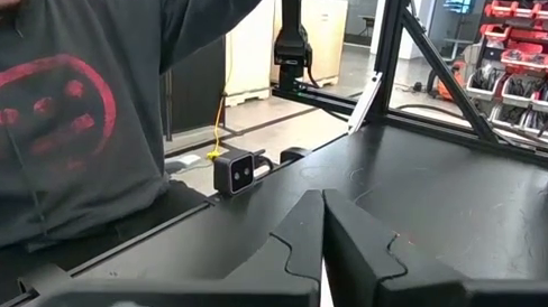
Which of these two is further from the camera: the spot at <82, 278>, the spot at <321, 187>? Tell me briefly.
The spot at <321, 187>, I'd say.
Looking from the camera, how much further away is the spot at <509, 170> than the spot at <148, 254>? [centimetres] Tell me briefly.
Around 23.1 cm deeper.
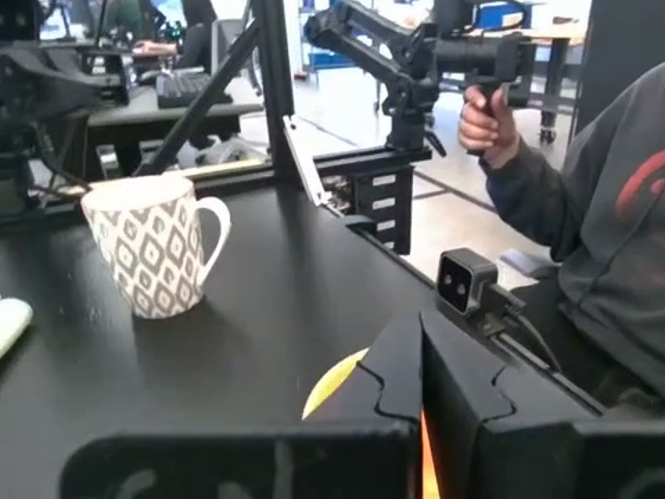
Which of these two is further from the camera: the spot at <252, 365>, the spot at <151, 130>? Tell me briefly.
The spot at <151, 130>, I'd say.
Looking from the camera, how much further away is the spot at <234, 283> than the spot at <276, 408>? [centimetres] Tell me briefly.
Around 15.0 cm deeper.
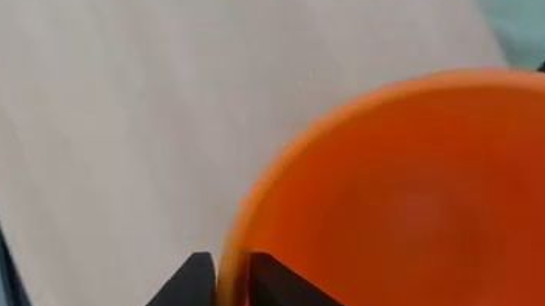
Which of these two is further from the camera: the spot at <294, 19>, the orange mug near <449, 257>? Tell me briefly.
The spot at <294, 19>, I'd say.
